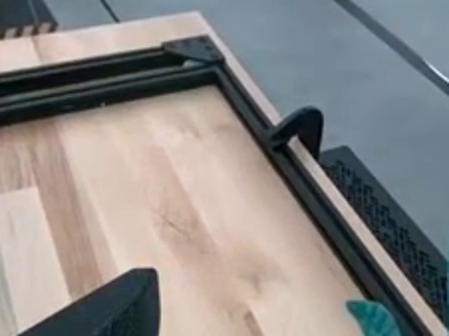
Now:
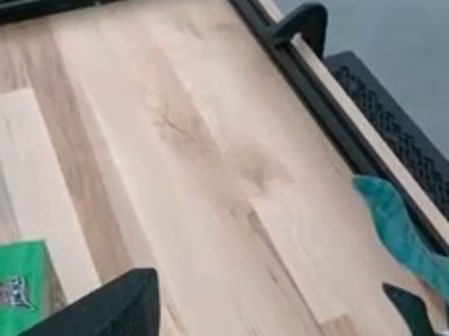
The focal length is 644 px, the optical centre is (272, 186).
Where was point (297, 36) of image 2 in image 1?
[294, 139]
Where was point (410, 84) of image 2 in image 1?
[405, 174]
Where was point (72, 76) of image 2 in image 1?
[76, 175]
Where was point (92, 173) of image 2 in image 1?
[92, 273]
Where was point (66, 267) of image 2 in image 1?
out of view
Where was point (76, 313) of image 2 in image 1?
on the gripper
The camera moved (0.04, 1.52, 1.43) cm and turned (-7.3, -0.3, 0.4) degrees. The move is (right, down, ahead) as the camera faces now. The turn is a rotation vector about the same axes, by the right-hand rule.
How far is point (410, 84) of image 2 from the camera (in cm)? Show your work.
In image 1: (405, 174)
Lens distortion: small
Corrected for the turn = (405, 174) rotated by (7.3, 0.3, -0.4) degrees = (410, 90)
Shift in y = 90 − 84 = 6 px, too small to triangulate
Estimated depth ≈ 191.2 cm
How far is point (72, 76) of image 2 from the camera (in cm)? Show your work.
In image 1: (76, 175)
Lens distortion: small
Corrected for the turn = (76, 175) rotated by (7.3, 0.3, -0.4) degrees = (77, 94)
Shift in y = 94 − 76 = 18 px
Pixels from centre = 94 − 186 = -92 px
Depth = (focal length × move down − pixels from centre × move ahead) ÷ shift = (644 × 1.52 − (-92) × 1.43) ÷ 18 = (978.88 − (-131.56)) ÷ 18 = 1110.44 ÷ 18 = 61.7 cm
